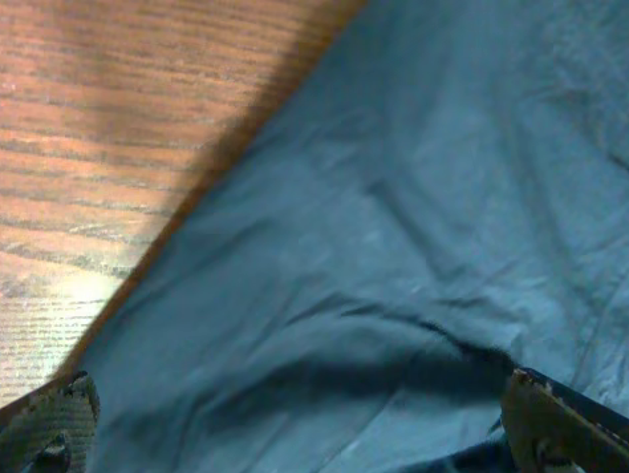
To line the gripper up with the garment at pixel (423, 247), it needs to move sixty-seven millimetres right.
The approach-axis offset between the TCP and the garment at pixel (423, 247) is one hundred forty-one millimetres.
